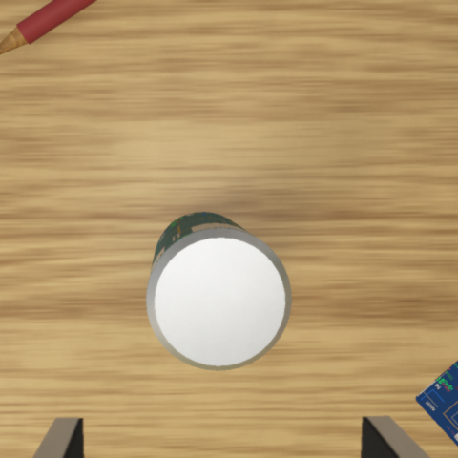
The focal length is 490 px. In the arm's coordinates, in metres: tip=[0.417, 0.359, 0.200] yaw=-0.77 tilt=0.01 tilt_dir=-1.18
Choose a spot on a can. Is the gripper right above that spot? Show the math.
Can: at (217, 293)
Spot straight below the gripper: (195, 311)
Error right in the picture ≈ 0.009 m
Error up in the picture ≈ 0.008 m
Picture right, in the arm's axes = (cos(yaw), sin(yaw)) = (cos(-0.77), sin(-0.77)) = (0.718, -0.696)
Picture up, in the arm's axes = (-sin(yaw), cos(yaw)) = (0.696, 0.718)
Move = error right × picture right + error up × picture up = 0.009 × (0.718, -0.696) + 0.008 × (0.696, 0.718) = (0.012, -0.001) m
Goal = tip + move = (0.417, 0.359) + (0.012, -0.001) = (0.429, 0.358) m
Length of the move = √(0.012² + (-0.001)²) = 0.012 m
Lined up (within 0.02 m)? 0.012 < 0.02, so yes
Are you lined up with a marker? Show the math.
Marker: at (40, 24)
Spot straight below the gripper: (195, 311)
Error right in the picture ≈ -0.092 m
Error up in the picture ≈ 0.156 m
Picture right, in the arm's axes = (cos(yaw), sin(yaw)) = (cos(-0.77), sin(-0.77)) = (0.718, -0.696)
Picture up, in the arm's axes = (-sin(yaw), cos(yaw)) = (0.696, 0.718)
Move = error right × picture right + error up × picture up = -0.092 × (0.718, -0.696) + 0.156 × (0.696, 0.718) = (0.043, 0.176) m
Goal = tip + move = (0.417, 0.359) + (0.043, 0.176) = (0.460, 0.535) m
Length of the move = √(0.043² + 0.176²) = 0.181 m
Lined up (within 0.02 m)? 0.181 ≥ 0.02, so no
